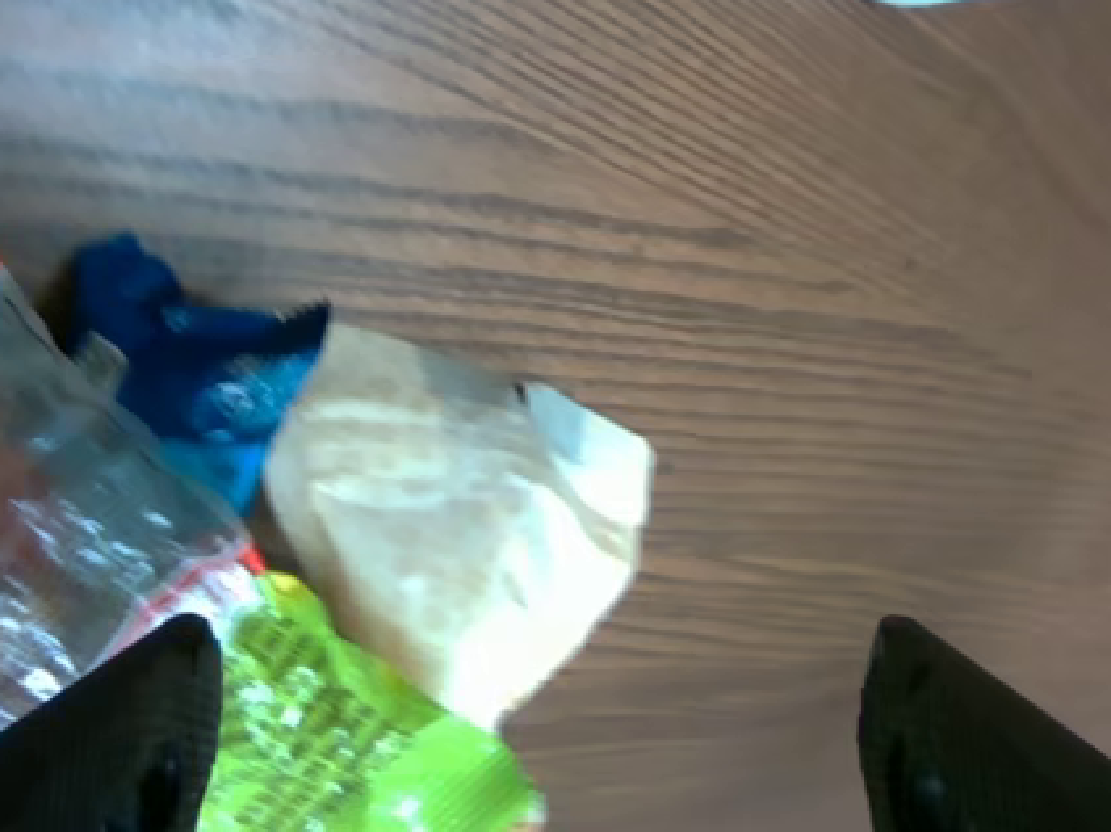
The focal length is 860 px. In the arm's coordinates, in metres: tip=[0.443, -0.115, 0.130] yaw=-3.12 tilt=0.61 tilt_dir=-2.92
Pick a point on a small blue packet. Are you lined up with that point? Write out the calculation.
Small blue packet: at (203, 368)
Going straight down, the gripper lands at: (254, 398)
Gap right in the image: about -0.008 m
Gap up in the image: about 0.007 m
Image right, in the arm's axes = (cos(yaw), sin(yaw)) = (cos(-3.12), sin(-3.12)) = (-1.000, -0.022)
Image up, in the arm's axes = (-sin(yaw), cos(yaw)) = (0.022, -1.000)
Move = gap right * image right + gap up * image up = -0.008 * (-1.000, -0.022) + 0.007 * (0.022, -1.000) = (0.008, -0.007) m
New position = tip + move = (0.443, -0.115) + (0.008, -0.007) = (0.451, -0.122) m
Distance to move = sqrt(0.008^2 + (-0.007)^2) = 0.011 m
Lined up (within 0.02 m)? 0.011 < 0.02, so yes
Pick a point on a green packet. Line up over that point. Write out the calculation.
Green packet: at (350, 757)
Going straight down, the gripper lands at: (254, 398)
Gap right in the image: about 0.003 m
Gap up in the image: about -0.068 m
Image right, in the arm's axes = (cos(yaw), sin(yaw)) = (cos(-3.12), sin(-3.12)) = (-1.000, -0.022)
Image up, in the arm's axes = (-sin(yaw), cos(yaw)) = (0.022, -1.000)
Move = gap right * image right + gap up * image up = 0.003 * (-1.000, -0.022) + (-0.068) * (0.022, -1.000) = (-0.004, 0.068) m
New position = tip + move = (0.443, -0.115) + (-0.004, 0.068) = (0.439, -0.047) m
Distance to move = sqrt((-0.004)^2 + 0.068^2) = 0.068 m
Lined up to begin with (within 0.02 m)? 0.068 >= 0.02, so no
